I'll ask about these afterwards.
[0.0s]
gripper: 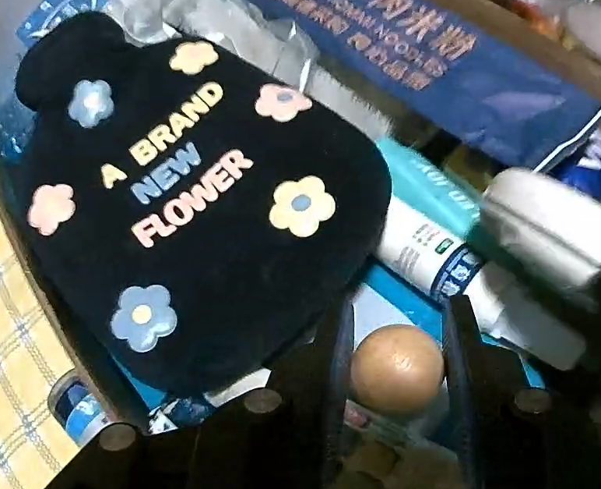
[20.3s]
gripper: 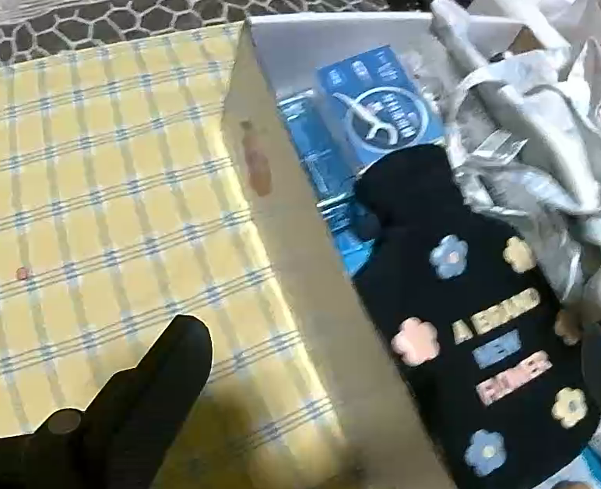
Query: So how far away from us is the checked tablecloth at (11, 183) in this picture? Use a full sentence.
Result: The range from the camera to the checked tablecloth at (11, 183) is 298 mm.
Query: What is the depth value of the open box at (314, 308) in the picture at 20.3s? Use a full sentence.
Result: The open box at (314, 308) in the picture at 20.3s has a depth from the camera of 265 mm.
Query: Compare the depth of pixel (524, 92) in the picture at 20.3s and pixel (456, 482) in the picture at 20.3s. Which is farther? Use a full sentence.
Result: Looking at pixel (524, 92) in the picture at 20.3s and pixel (456, 482) in the picture at 20.3s, the one further back is pixel (524, 92) in the picture at 20.3s.
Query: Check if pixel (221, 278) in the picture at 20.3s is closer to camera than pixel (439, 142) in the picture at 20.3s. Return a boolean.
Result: False
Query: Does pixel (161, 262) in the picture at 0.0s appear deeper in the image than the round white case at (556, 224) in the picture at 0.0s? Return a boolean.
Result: True
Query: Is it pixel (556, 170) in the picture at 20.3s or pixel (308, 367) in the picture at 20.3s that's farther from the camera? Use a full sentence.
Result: Of the two, pixel (556, 170) in the picture at 20.3s and pixel (308, 367) in the picture at 20.3s, the farther is pixel (308, 367) in the picture at 20.3s.
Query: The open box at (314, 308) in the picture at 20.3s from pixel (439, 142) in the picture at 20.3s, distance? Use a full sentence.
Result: The distance of the open box at (314, 308) in the picture at 20.3s from pixel (439, 142) in the picture at 20.3s is about 117 mm.
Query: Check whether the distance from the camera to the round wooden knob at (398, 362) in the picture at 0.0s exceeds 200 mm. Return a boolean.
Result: False
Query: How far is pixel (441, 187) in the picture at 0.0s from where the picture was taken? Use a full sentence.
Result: Pixel (441, 187) in the picture at 0.0s appears at a camera distance of 181 mm.
